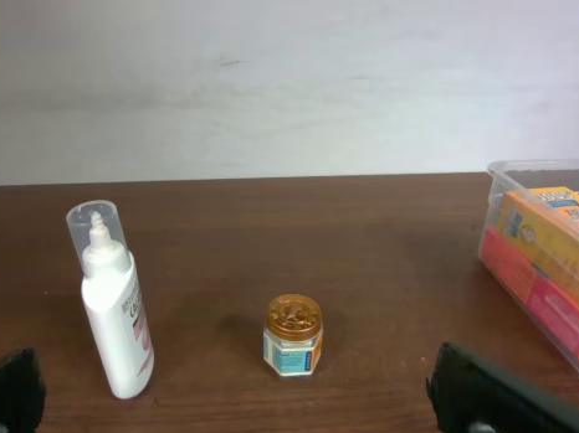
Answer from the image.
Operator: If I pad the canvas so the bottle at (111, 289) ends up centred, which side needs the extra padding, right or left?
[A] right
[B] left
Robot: B
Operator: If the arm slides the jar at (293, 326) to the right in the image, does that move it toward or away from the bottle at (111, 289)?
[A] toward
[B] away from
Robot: B
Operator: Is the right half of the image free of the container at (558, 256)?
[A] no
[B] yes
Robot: A
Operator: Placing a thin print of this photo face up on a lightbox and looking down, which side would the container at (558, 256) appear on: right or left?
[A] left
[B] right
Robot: B
